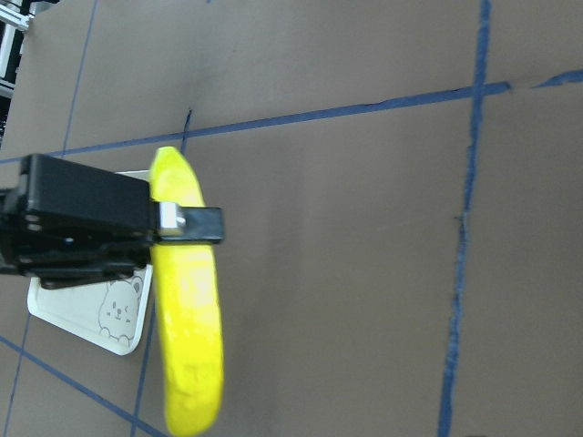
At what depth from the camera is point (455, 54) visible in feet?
1.225

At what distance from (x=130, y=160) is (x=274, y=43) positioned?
31.6 cm

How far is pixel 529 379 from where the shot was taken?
0.976 ft

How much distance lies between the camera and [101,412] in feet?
1.998

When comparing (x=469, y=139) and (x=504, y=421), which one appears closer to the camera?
(x=504, y=421)

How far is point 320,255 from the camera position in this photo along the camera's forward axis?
16.73 inches

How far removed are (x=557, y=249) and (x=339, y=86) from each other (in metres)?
0.259

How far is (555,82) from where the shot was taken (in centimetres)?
32.1

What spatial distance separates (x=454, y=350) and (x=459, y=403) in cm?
4.0

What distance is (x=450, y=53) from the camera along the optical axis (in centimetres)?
37.7

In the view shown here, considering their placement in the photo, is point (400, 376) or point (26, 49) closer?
point (400, 376)

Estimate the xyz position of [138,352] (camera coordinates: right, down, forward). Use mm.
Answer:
(-213, 188, 581)

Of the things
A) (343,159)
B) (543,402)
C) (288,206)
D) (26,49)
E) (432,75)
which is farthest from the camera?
(26,49)

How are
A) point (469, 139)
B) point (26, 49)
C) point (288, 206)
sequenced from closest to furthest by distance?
point (469, 139) < point (288, 206) < point (26, 49)

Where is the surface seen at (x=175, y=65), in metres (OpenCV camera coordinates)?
(-0.182, -0.236, 0.654)

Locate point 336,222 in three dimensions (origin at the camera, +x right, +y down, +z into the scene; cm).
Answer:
(4.4, 0.6, 42.0)

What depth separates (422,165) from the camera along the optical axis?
0.375m

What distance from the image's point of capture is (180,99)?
62.6cm

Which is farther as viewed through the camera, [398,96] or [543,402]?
[398,96]

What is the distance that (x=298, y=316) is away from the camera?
16.88 inches

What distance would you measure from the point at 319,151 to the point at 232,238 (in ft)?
0.496

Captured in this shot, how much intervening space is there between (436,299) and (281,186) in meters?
0.209

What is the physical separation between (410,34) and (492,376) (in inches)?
12.26
